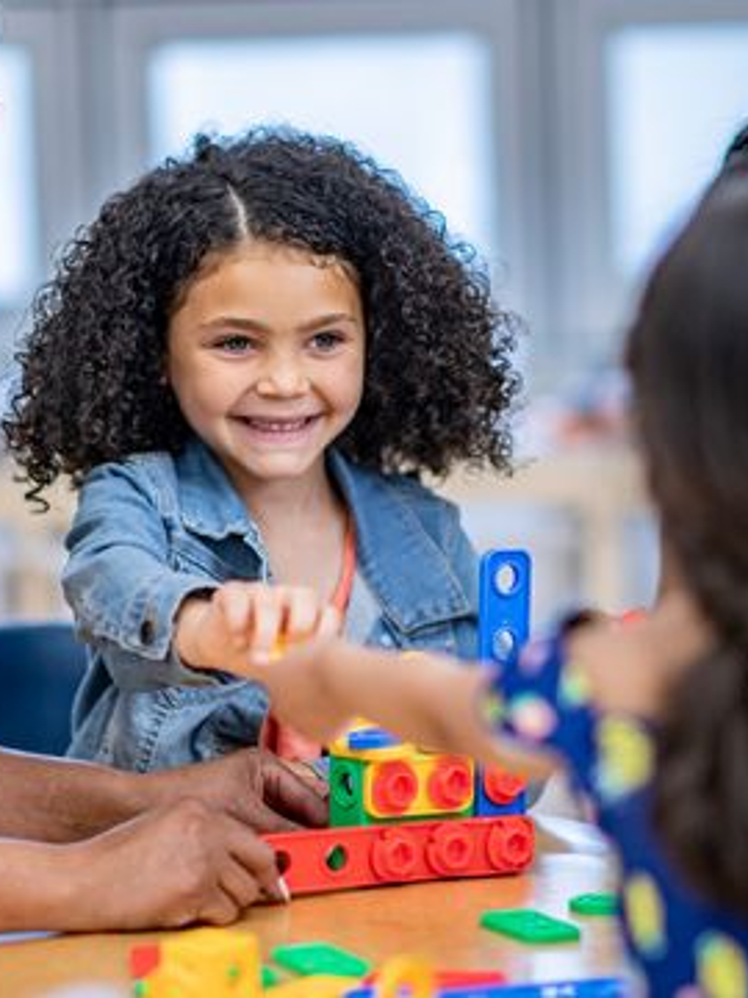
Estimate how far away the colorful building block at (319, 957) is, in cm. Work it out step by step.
Edges: (270, 958), (369, 962)
Real size ≈ 5.9 cm
Apparent size = sqrt((369 - 270)^2 + (962 - 958)^2) = 99 px
Focal length ≈ 2320 px
Depth = focal length * real size / apparent size = 2320 * 5.9 / 99 = 138.3 cm
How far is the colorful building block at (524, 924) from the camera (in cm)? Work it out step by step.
Edges: (479, 919), (580, 933)
Real size ≈ 6.4 cm
Apparent size = sqrt((580 - 479)^2 + (933 - 919)^2) = 102 px
Depth = focal length * real size / apparent size = 2320 * 6.4 / 102 = 145.6 cm
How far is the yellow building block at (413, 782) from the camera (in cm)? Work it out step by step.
Edges: (365, 789), (474, 780)
Real size ≈ 7.6 cm
Apparent size = sqrt((474 - 365)^2 + (789 - 780)^2) = 109 px
Depth = focal length * real size / apparent size = 2320 * 7.6 / 109 = 161.8 cm
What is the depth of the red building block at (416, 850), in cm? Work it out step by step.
Edges: (278, 866), (535, 840)
Real size ≈ 17.6 cm
Apparent size = sqrt((535 - 278)^2 + (866 - 840)^2) = 258 px
Depth = focal length * real size / apparent size = 2320 * 17.6 / 258 = 158.3 cm
